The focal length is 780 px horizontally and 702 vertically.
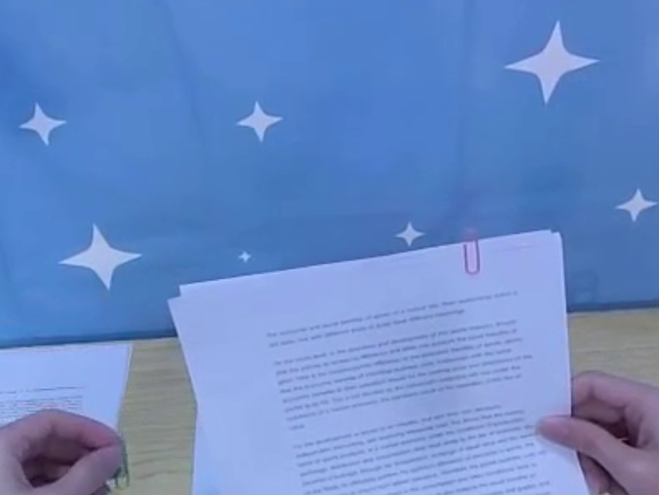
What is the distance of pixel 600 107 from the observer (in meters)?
0.600

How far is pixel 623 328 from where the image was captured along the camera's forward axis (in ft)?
2.267

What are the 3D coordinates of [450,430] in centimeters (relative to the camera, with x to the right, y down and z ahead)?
(7.1, 11.8, 45.6)

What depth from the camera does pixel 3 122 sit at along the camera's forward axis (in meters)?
0.572

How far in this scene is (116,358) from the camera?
0.660 metres

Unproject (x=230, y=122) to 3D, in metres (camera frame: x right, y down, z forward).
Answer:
(-0.074, -0.103, 0.583)

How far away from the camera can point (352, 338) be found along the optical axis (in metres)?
0.436

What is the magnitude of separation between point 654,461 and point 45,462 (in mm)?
333

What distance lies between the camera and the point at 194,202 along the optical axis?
62.1 cm

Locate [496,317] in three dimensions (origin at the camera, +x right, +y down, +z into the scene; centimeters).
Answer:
(9.3, 4.4, 43.9)

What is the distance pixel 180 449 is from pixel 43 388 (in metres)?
0.145

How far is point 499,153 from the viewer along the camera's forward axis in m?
0.614

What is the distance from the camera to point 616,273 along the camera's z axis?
689mm

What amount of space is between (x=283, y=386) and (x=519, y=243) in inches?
6.21

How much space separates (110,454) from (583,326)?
0.437 m

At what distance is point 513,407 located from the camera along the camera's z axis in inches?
17.97
